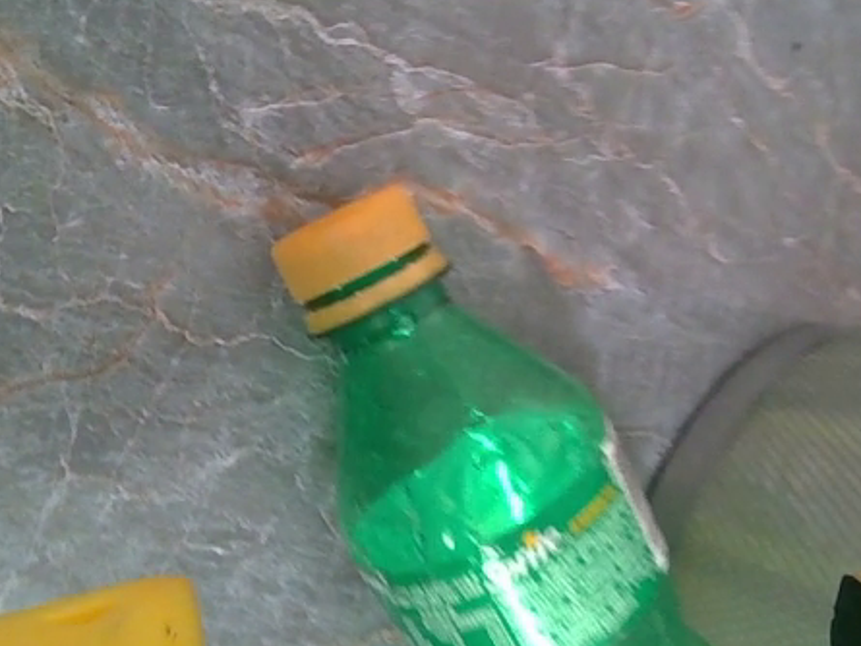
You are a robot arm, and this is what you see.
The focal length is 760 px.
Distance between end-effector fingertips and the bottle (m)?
0.045 m
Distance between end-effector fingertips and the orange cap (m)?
0.071 m
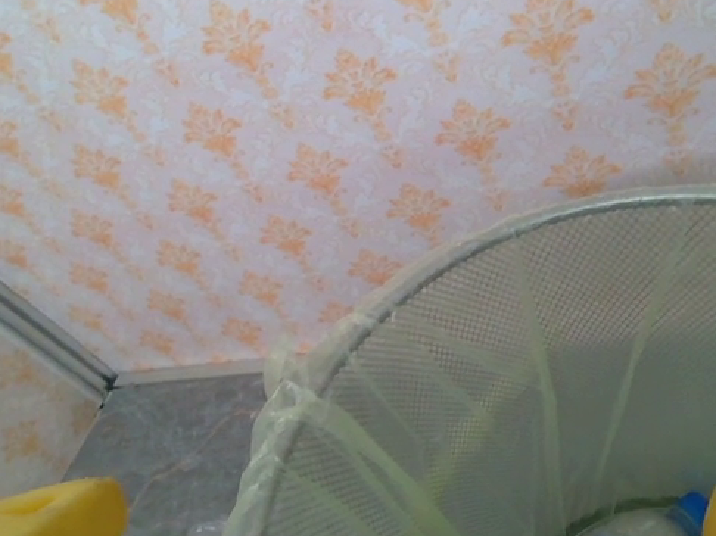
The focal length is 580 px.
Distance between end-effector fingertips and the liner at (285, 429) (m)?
0.146 m
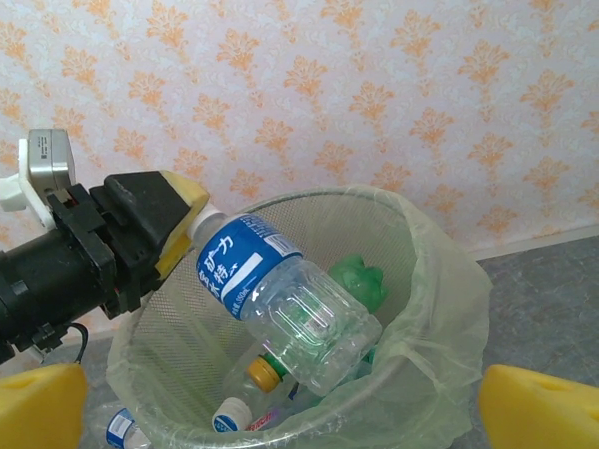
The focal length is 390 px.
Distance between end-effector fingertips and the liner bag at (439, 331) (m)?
0.162 m
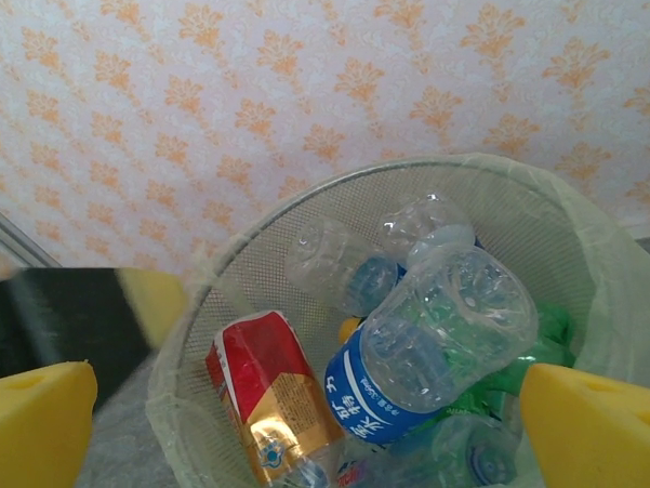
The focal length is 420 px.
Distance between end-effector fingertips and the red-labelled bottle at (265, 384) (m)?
0.174 m
